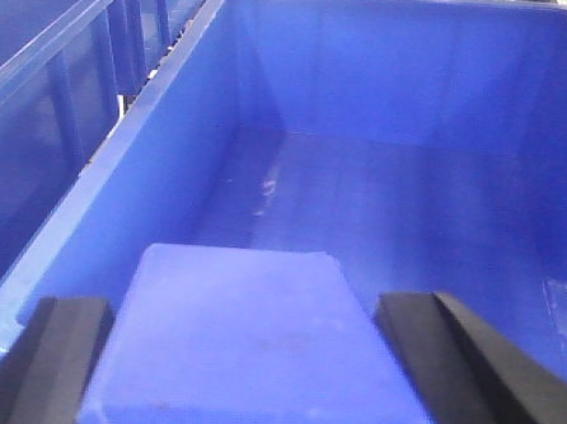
Of the point at column 70, row 69 and the point at column 107, row 419, which one is farther from the camera? the point at column 70, row 69
How far off is the point at column 182, row 57 from whoever took this picture? 51.0 cm
Depth reading at the point at column 364, row 100? 68.9 cm
Taking depth into account, what's the distance between the point at column 271, row 1 and the point at column 182, row 57? 17.3 cm
Compute the depth of the point at column 135, row 50 in camera coordinates. 73.4 cm
How far off is the point at column 135, row 50 from the point at column 107, row 419? 71.5 cm
What depth does the camera see the point at column 511, row 99 at? 66.3 cm
Compute the depth of the point at column 271, row 1 in camera coordinates. 64.0 cm
